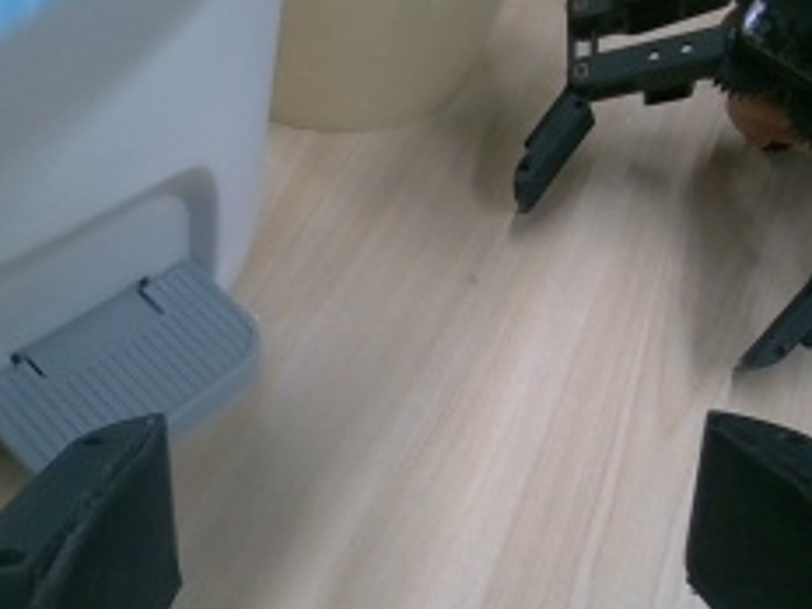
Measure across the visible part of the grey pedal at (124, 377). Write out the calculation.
Actual span ~ 6.7 cm
Edges: (7, 445), (244, 310)
Span in the image = sqrt((244 - 7)**2 + (445 - 310)**2) = 273 px
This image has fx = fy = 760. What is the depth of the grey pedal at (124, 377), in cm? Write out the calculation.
Depth = focal length * actual span / span in the image = 760 * 6.7 / 273 = 18.7 cm
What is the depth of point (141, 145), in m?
0.15
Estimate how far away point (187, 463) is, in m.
0.21
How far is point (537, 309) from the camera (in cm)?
25.9
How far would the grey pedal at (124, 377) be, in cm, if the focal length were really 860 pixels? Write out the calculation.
Depth = focal length * actual span / span in the image = 860 * 6.7 / 273 = 21.1 cm
